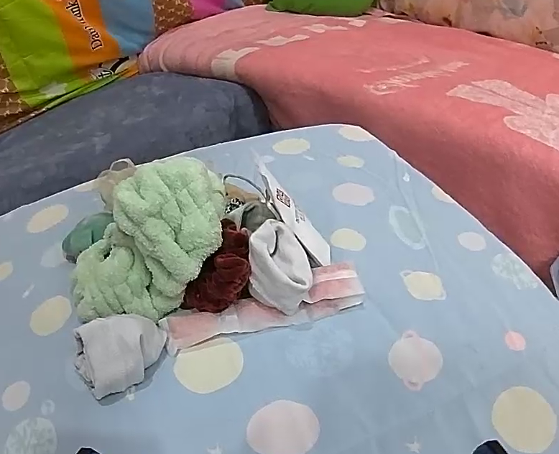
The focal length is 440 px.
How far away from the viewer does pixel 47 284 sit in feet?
1.36

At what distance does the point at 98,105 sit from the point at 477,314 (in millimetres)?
907

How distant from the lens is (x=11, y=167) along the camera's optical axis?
0.70 m

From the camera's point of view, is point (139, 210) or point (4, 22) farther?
point (4, 22)

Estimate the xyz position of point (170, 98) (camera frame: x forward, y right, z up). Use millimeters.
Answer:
(879, -223, 275)

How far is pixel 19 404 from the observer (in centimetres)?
29.6

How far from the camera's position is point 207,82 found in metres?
0.93

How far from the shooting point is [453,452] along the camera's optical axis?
0.24 meters

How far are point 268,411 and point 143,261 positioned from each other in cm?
15.3

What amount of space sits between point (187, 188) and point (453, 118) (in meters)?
0.42

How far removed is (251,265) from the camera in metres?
0.34

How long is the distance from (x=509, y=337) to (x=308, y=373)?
0.543 ft

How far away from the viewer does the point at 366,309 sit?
350 mm

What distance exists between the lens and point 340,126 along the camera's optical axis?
2.148ft

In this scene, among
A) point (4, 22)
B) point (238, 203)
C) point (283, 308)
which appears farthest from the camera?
point (4, 22)

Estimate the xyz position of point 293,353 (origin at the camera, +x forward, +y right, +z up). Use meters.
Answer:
(0.319, 0.010, -0.094)

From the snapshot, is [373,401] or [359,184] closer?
[373,401]

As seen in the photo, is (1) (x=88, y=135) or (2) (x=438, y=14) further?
(2) (x=438, y=14)

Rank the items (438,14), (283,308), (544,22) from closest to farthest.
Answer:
(283,308)
(544,22)
(438,14)

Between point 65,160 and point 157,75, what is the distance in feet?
1.48

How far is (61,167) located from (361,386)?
61.0 cm

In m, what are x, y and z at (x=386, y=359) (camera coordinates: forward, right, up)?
(0.308, 0.079, -0.096)

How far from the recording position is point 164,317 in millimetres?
353
